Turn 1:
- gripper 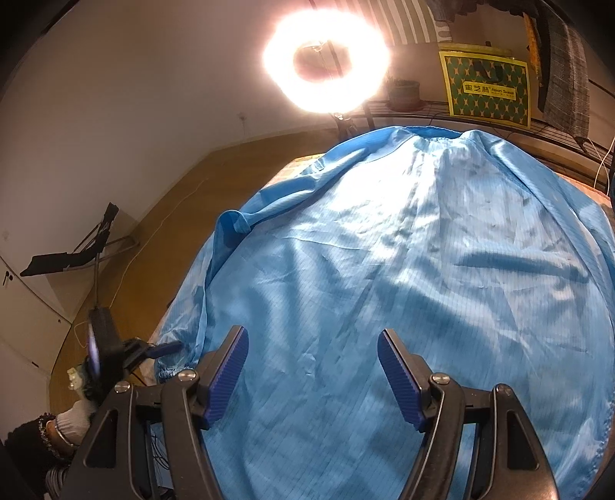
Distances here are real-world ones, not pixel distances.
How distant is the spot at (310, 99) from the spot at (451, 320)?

57.3 cm.

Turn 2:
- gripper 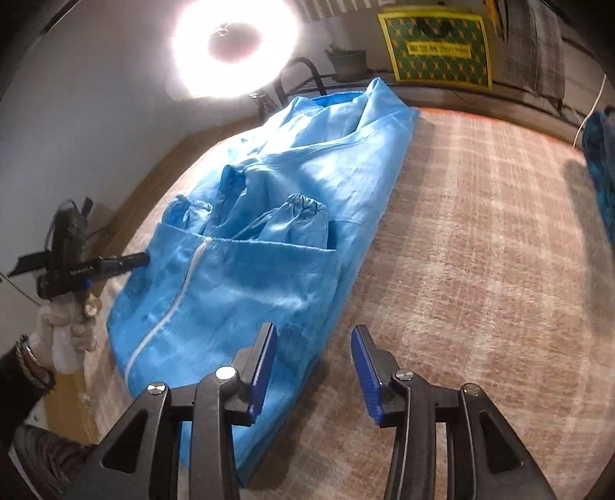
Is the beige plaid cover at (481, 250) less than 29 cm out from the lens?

Yes.

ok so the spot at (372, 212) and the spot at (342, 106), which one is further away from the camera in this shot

The spot at (342, 106).

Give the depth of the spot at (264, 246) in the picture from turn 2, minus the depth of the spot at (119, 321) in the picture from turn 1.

-95.4 cm.

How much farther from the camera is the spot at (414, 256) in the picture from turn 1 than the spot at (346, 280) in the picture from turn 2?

11.5 cm.

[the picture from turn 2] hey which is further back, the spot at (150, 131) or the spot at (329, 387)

The spot at (150, 131).

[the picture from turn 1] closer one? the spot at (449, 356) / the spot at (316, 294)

The spot at (449, 356).

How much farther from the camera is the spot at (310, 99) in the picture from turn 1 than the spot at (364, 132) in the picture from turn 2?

27.7 cm.

